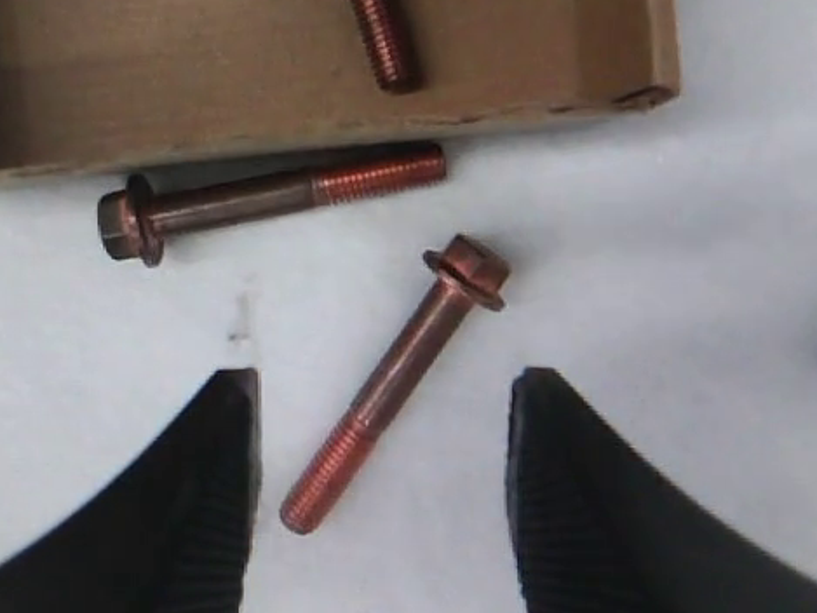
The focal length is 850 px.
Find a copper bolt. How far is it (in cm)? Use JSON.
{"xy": [471, 272], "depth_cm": 18.5}
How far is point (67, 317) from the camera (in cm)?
20.1
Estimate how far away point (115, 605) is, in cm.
6.6
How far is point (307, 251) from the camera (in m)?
0.200
